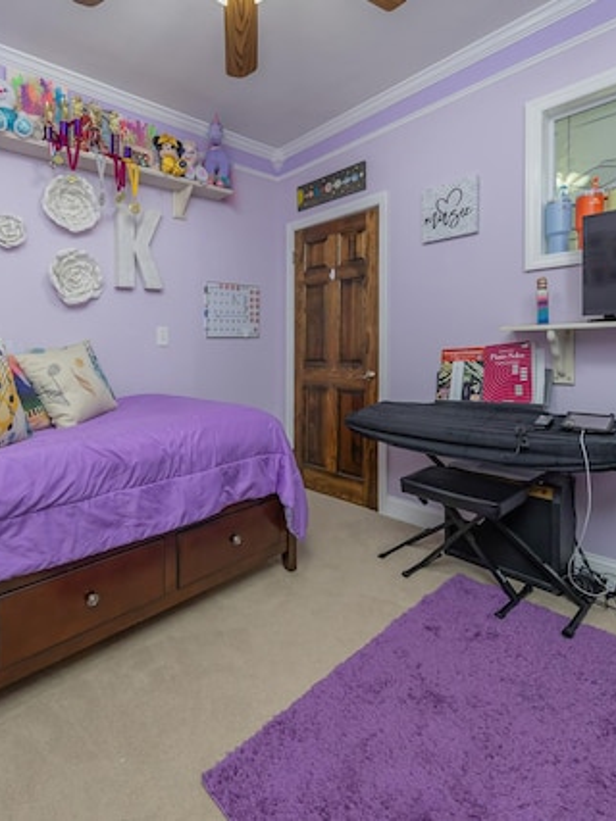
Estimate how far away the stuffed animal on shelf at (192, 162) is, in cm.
311.1
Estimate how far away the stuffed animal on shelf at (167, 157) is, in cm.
299.4
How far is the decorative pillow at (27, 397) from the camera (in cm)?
205.9
